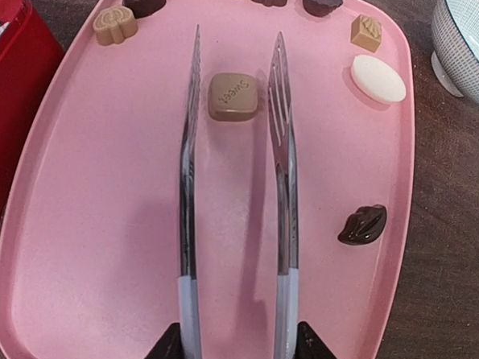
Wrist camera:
> If the pink tray seen at (84, 299) were slid straight up to the top edge of the photo, would it still be in the right half?
no
> In normalised coordinates running from -1 at the right edge to +1 at the left edge, is the red box seen at (11, 81)'s horizontal coordinate negative or positive?
positive
> Of two statements, 'the red box seen at (11, 81) is left of the centre' and 'the red box seen at (11, 81) is right of the centre', which is true, the second or the first?
the first
